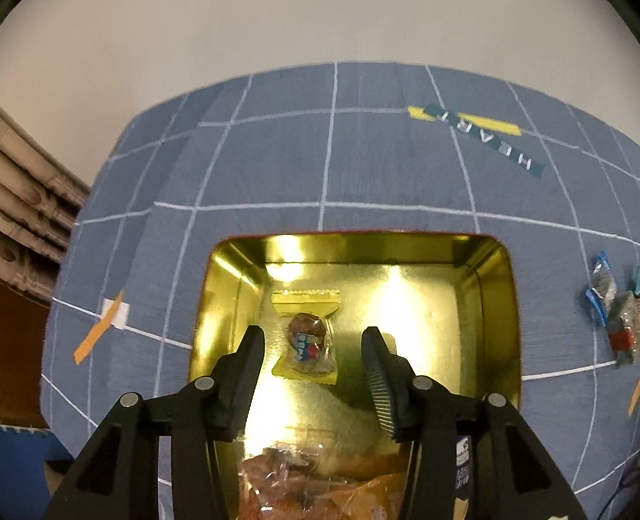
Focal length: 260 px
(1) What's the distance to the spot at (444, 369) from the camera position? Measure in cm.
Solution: ~14.7 centimeters
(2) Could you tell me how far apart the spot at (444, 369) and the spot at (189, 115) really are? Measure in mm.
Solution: ~424 millimeters
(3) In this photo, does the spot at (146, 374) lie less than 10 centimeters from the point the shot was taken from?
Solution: Nope
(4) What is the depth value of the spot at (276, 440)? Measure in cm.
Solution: ~14.3 centimeters
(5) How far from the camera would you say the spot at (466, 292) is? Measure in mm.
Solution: ~162 millimeters
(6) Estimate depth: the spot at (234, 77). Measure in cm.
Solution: ~32.5 centimeters
